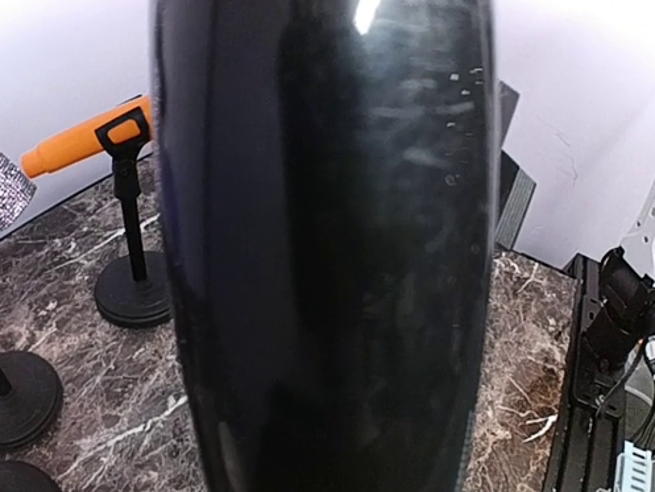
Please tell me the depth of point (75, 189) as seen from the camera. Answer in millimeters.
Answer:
639
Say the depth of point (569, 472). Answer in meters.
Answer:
0.352
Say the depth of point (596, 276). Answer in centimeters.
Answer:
61.0
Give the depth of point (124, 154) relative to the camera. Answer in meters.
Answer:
0.367
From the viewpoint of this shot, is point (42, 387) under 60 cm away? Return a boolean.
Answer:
true
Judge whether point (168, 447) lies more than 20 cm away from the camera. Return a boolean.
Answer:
true
